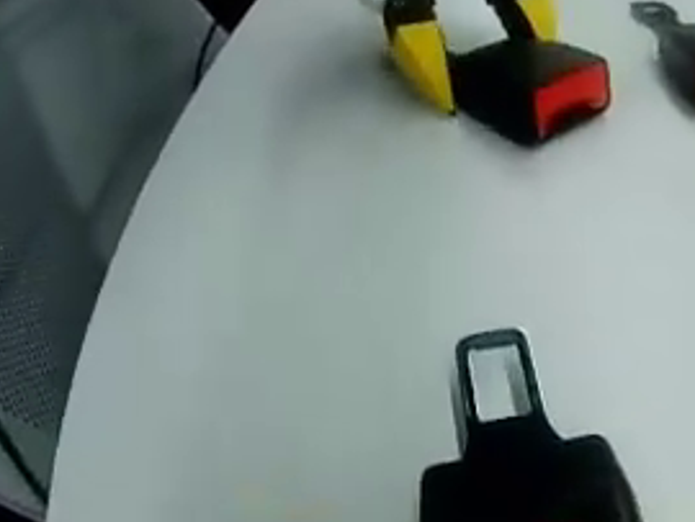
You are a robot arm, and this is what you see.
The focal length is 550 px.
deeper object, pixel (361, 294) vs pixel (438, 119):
pixel (438, 119)
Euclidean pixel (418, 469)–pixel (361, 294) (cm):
7.1
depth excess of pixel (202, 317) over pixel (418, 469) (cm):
7.4
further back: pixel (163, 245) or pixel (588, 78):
pixel (163, 245)
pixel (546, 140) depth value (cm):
22.9
